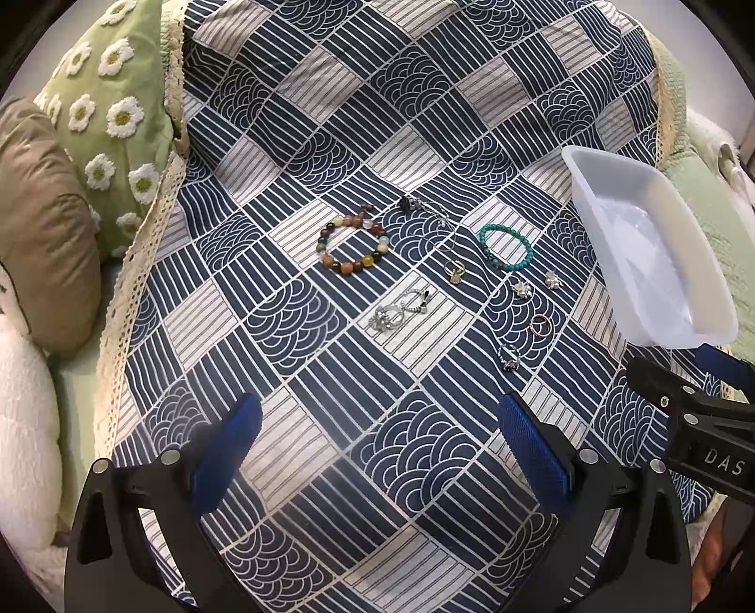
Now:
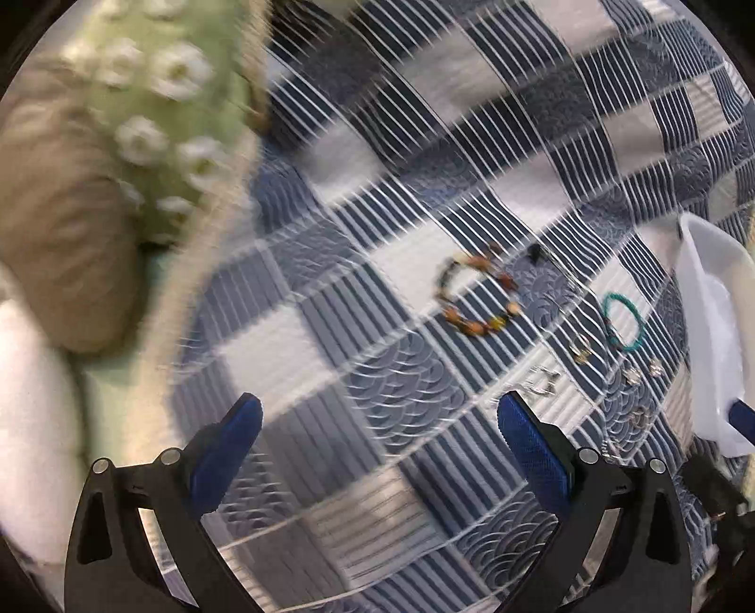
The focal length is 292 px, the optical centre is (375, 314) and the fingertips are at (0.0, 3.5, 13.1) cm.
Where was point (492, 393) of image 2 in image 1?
[366, 316]
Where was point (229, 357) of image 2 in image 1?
[165, 325]
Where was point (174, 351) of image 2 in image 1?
[127, 329]
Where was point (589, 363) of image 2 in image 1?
[464, 281]
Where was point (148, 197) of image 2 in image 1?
[106, 216]
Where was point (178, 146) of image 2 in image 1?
[126, 172]
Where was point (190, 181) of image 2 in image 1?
[134, 196]
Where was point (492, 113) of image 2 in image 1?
[355, 104]
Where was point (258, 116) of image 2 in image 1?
[182, 143]
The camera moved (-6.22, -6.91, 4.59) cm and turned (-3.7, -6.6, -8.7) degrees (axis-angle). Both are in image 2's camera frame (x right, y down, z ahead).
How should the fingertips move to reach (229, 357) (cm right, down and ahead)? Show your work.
Match in image 1: (165, 325)
Lens distortion: too large to triangulate
Estimated depth: about 21.4 cm
Right of the camera: about -12.0 cm
Down from the camera: about 3.5 cm
Offset = (right, down, depth) - fingertips = (-12.0, 3.5, 21.4) - (0.0, 3.5, 13.1) = (-12.0, 0.0, 8.3) cm
Between the fingers? no
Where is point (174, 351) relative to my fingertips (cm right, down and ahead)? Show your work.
Match in image 1: (127, 329)
Lens distortion: too large to triangulate
Estimated depth: about 21.1 cm
Right of the camera: about -17.8 cm
Down from the camera: about 3.3 cm
Offset = (right, down, depth) - fingertips = (-17.8, 3.3, 21.1) - (0.0, 3.5, 13.1) = (-17.8, -0.2, 8.0) cm
Between the fingers? no
